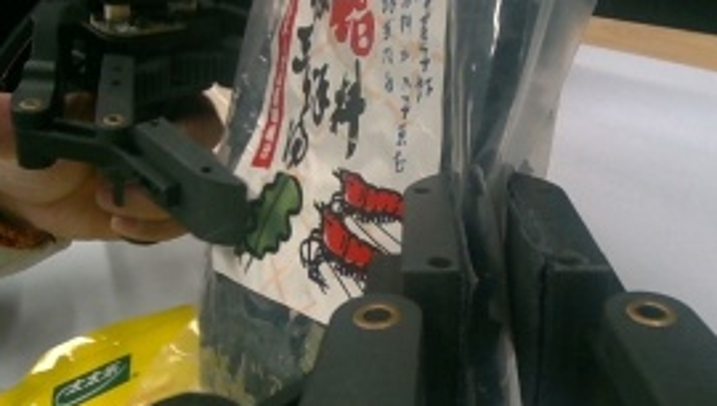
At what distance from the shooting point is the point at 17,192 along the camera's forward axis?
26.2 cm

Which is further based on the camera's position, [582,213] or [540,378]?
[582,213]

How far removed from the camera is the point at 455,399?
0.256 ft

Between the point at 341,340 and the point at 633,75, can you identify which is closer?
the point at 341,340

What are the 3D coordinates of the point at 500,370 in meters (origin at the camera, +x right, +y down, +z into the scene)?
(0.023, 0.027, 0.092)

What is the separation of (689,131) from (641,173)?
0.050 metres

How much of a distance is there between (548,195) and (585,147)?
26.0cm

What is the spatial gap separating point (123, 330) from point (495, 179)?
24.0 cm

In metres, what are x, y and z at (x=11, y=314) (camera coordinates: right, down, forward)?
(-0.201, 0.065, 0.369)

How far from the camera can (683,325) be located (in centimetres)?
6.4

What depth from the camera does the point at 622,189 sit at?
286 mm

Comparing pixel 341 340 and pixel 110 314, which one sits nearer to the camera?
pixel 341 340

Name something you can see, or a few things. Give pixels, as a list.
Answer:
- bag (362, 65)

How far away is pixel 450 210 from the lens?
94 mm

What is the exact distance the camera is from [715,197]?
0.259 m

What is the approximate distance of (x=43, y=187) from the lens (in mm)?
259

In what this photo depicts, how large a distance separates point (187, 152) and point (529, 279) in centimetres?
14.1

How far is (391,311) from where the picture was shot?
7.1 cm
